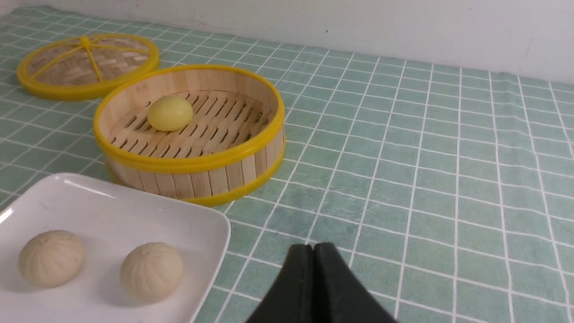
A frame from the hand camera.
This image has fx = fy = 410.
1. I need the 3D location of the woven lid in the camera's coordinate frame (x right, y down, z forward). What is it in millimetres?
(-362, -165, 676)
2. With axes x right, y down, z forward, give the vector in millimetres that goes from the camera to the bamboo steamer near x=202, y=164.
(-97, -5, 424)
